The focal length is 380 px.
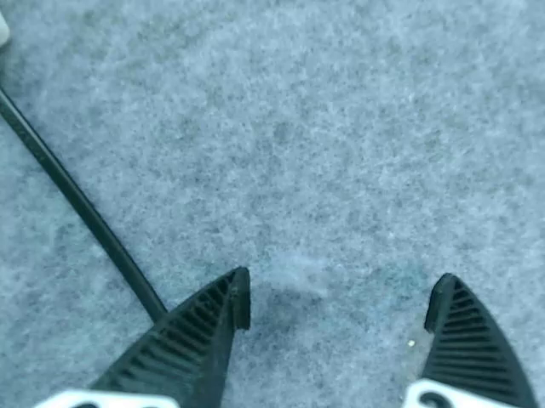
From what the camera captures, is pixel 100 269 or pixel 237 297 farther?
pixel 100 269

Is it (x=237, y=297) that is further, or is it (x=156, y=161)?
(x=156, y=161)

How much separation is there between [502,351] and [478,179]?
57 mm

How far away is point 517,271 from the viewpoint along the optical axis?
123 millimetres

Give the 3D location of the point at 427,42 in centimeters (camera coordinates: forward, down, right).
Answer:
(12.2, -5.2, 4.6)

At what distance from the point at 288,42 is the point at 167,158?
5.4cm

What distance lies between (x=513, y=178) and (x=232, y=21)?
0.336 ft

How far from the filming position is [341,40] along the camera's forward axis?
0.123 meters

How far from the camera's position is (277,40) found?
0.123m

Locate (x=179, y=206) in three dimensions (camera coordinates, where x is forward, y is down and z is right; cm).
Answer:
(12.4, 0.1, -3.4)

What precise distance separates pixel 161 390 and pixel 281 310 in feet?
0.174

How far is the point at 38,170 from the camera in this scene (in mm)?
125

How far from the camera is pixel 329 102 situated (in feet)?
0.404

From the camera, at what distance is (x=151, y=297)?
0.398 ft

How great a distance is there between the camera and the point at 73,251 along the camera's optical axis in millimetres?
125

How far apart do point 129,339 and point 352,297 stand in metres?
0.073

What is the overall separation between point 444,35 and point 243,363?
12.3cm

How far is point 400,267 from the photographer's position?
0.123 m

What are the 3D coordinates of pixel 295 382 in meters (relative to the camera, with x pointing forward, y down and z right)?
(0.124, 0.057, 0.004)

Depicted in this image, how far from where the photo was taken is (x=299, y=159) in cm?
12.3
